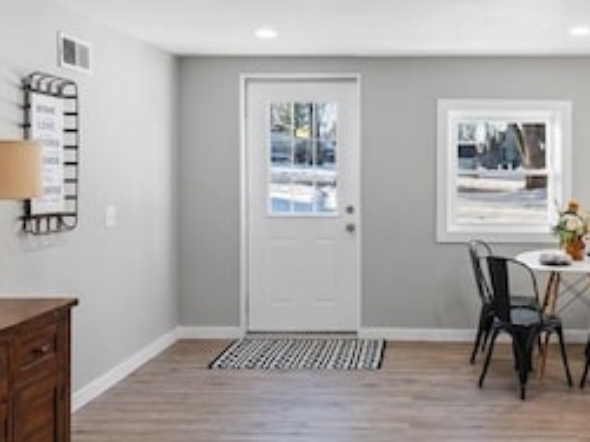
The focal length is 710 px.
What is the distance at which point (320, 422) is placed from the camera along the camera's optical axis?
4120mm

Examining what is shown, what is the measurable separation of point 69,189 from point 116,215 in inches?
26.8

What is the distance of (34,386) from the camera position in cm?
309

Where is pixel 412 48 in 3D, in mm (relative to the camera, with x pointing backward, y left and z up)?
(-5314, -916, 1337)

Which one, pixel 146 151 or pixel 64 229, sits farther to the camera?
pixel 146 151

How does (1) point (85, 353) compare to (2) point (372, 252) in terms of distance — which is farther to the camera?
(2) point (372, 252)

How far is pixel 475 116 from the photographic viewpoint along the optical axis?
572 cm

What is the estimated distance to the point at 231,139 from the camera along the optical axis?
6.10 m

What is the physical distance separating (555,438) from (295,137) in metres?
3.35

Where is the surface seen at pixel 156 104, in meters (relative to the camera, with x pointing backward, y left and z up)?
(-5.69, 1.02, 0.91)

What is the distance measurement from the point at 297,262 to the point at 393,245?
84cm

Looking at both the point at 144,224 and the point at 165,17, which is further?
the point at 144,224

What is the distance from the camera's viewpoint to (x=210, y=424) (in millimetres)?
4199

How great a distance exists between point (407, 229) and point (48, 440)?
339cm

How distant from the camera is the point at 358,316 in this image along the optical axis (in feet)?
19.9

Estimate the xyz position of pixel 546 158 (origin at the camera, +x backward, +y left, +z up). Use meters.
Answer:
(-5.65, -2.11, 0.52)

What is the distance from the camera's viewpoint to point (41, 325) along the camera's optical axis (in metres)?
3.14

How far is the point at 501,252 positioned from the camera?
225 inches

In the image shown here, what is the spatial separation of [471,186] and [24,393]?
12.6ft

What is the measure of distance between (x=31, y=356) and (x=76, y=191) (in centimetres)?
155

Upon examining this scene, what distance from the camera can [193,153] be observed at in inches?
243
